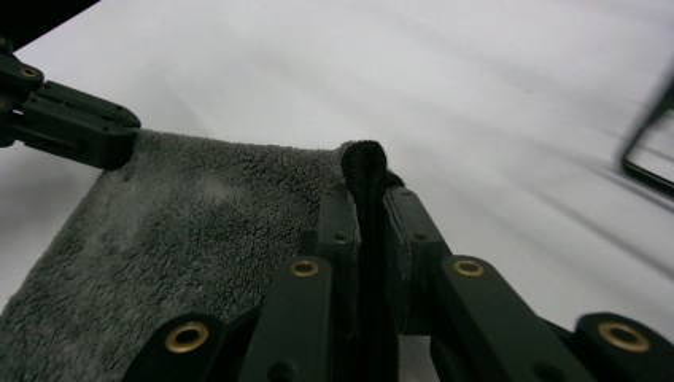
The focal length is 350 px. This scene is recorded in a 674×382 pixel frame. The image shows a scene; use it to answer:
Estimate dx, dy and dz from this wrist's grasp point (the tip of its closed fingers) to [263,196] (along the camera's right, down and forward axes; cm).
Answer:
(-3.8, -0.4, 2.6)

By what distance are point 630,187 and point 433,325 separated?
0.342 feet

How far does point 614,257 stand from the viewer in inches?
4.43

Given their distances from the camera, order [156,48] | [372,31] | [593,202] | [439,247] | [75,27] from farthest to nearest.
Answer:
[75,27]
[156,48]
[372,31]
[593,202]
[439,247]

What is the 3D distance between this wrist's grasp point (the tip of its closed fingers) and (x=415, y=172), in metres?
0.05

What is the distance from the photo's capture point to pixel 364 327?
0.09 metres

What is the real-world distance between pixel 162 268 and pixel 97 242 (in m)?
0.05

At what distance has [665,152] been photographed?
0.13m

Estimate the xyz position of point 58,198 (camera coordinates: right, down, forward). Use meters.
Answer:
(-0.162, 0.004, 0.200)

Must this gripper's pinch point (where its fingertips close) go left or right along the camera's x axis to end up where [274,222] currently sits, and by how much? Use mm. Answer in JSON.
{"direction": "left", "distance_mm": 32}

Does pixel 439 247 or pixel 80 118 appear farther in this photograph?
pixel 80 118

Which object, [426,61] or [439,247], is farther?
[426,61]

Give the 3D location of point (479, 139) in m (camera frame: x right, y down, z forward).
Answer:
(0.062, -0.022, 0.149)

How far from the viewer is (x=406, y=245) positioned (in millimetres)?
74

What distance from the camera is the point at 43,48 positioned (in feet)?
1.04

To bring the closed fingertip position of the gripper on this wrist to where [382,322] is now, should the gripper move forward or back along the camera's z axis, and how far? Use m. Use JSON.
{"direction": "back", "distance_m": 0.025}

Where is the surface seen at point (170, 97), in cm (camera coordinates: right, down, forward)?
(-10.9, -6.1, 22.6)

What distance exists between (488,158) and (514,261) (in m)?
0.04

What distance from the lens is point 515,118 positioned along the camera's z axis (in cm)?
15.0

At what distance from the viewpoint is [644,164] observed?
0.13 m

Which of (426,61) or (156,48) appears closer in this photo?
(426,61)

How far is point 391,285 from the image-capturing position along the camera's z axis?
0.08 metres

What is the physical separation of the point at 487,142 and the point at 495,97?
0.087 feet

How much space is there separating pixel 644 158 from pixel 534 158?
36 mm

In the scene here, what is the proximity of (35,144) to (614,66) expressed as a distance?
0.26 m

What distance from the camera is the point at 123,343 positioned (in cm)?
11.5

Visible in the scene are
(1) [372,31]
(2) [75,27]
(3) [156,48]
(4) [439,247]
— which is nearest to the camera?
(4) [439,247]
